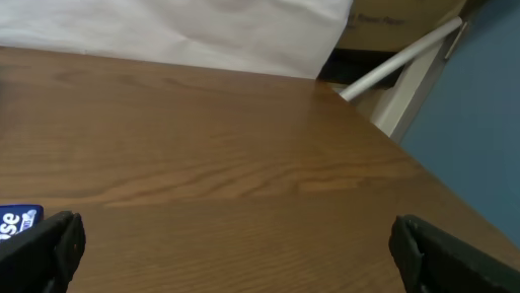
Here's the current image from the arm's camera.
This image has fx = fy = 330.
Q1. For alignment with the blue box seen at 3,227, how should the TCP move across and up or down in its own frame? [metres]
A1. 0.175 metres to the left / 0.114 metres down

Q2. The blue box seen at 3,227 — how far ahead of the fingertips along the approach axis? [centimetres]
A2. 9.6 centimetres

